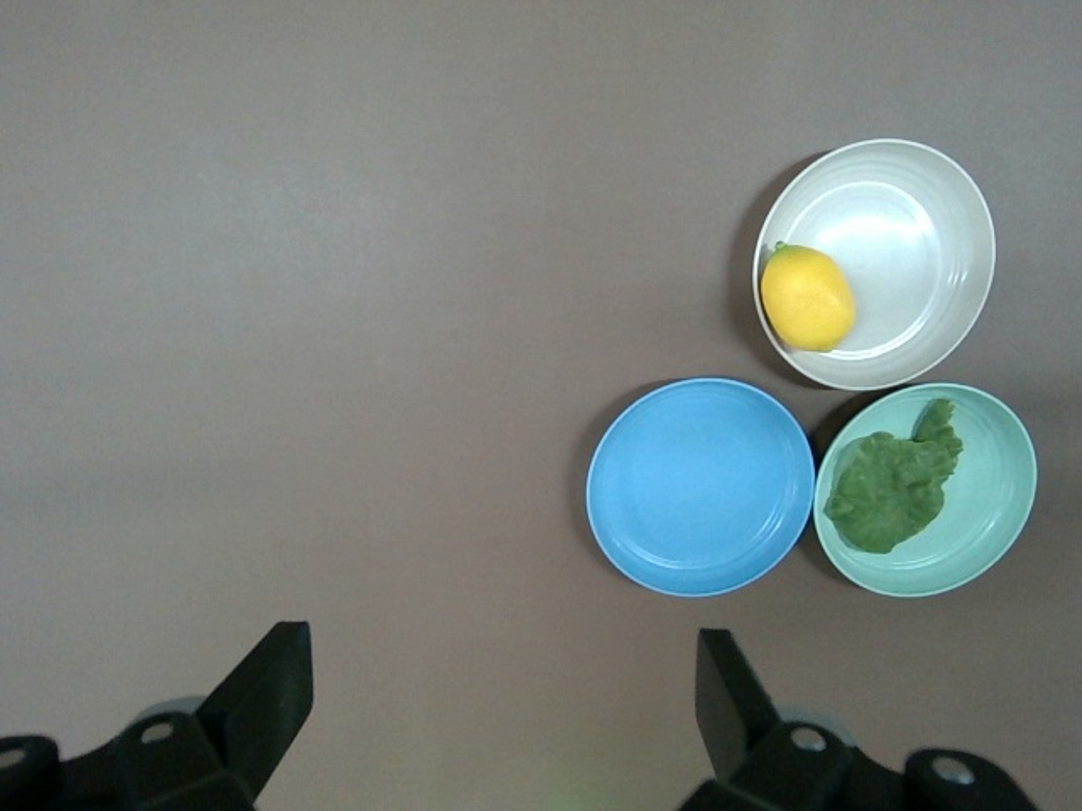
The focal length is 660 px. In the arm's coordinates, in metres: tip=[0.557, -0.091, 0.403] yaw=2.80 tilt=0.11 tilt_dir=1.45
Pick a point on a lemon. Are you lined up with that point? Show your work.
Lemon: pixel (808, 303)
Spot straight below the gripper: (522, 395)
Error right in the picture: about 0.216 m
Error up in the picture: about 0.076 m
Picture right, in the arm's axes = (cos(yaw), sin(yaw)) = (cos(2.80), sin(2.80)) = (-0.942, 0.335)
Picture up, in the arm's axes = (-sin(yaw), cos(yaw)) = (-0.335, -0.942)
Move = error right * picture right + error up * picture up = 0.216 * (-0.942, 0.335) + 0.076 * (-0.335, -0.942) = (-0.229, 0.001) m
New position = tip + move = (0.557, -0.091) + (-0.229, 0.001) = (0.328, -0.090) m
Length of the move = sqrt((-0.229)^2 + 0.001^2) = 0.229 m
Lined up (within 0.02 m)? 0.229 >= 0.02, so no
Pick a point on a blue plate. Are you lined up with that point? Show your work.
Blue plate: pixel (700, 482)
Spot straight below the gripper: (522, 395)
Error right in the picture: about 0.154 m
Error up in the picture: about -0.080 m
Picture right, in the arm's axes = (cos(yaw), sin(yaw)) = (cos(2.80), sin(2.80)) = (-0.942, 0.335)
Picture up, in the arm's axes = (-sin(yaw), cos(yaw)) = (-0.335, -0.942)
Move = error right * picture right + error up * picture up = 0.154 * (-0.942, 0.335) + (-0.080) * (-0.335, -0.942) = (-0.118, 0.127) m
New position = tip + move = (0.557, -0.091) + (-0.118, 0.127) = (0.439, 0.036) m
Length of the move = sqrt((-0.118)^2 + 0.127^2) = 0.173 m
Lined up (within 0.02 m)? 0.173 >= 0.02, so no
